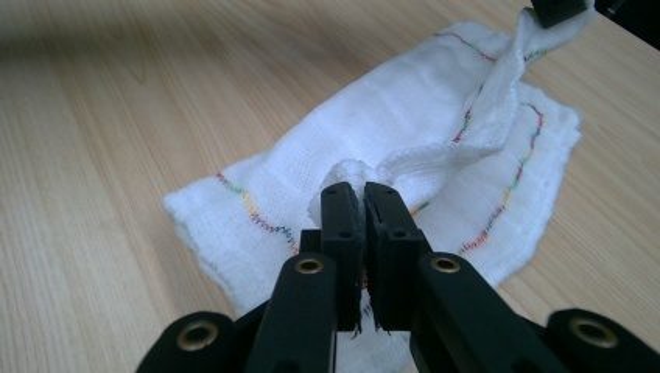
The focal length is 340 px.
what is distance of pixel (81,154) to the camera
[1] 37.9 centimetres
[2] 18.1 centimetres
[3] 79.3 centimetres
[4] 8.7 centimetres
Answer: [2]
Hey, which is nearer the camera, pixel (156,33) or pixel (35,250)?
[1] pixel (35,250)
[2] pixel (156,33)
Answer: [1]
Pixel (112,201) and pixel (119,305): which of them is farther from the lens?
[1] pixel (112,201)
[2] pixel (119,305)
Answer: [1]
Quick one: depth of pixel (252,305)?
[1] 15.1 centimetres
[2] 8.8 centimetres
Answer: [1]
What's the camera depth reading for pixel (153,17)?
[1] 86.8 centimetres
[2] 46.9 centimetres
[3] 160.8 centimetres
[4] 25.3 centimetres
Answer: [4]
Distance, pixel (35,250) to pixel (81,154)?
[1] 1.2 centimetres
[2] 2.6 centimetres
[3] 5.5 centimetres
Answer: [3]
